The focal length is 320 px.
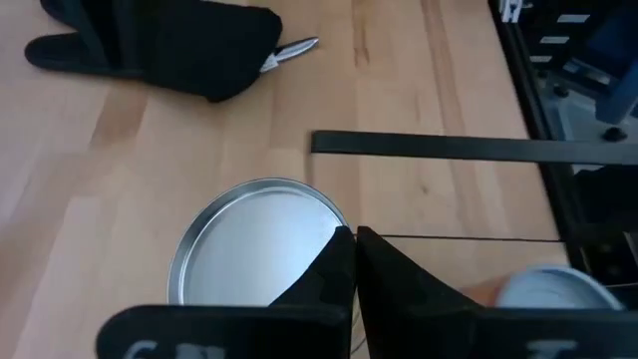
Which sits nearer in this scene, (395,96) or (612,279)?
(612,279)

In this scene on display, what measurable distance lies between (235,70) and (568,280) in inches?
12.68

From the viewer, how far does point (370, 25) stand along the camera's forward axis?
1.361 feet

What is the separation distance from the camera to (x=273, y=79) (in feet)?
1.228

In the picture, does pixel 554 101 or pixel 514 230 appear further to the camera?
pixel 554 101

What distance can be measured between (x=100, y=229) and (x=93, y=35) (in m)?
0.178

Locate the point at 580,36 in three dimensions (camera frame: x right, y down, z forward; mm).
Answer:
(444, -252, 548)

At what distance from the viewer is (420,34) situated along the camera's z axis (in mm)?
411

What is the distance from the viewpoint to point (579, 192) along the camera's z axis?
317 mm

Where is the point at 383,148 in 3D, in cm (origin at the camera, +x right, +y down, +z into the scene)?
(2.5, -1.4, 13.1)

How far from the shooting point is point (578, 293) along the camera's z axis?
0.518ft

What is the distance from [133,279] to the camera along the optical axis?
27.8 centimetres

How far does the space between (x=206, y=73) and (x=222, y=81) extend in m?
0.023

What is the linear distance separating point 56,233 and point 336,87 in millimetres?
314

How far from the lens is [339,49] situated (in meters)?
0.396

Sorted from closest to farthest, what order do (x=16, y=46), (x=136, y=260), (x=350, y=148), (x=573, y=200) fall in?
(x=350, y=148), (x=136, y=260), (x=573, y=200), (x=16, y=46)

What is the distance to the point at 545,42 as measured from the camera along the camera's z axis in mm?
560

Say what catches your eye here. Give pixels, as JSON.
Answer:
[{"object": "eighth can", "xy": [249, 239]}]
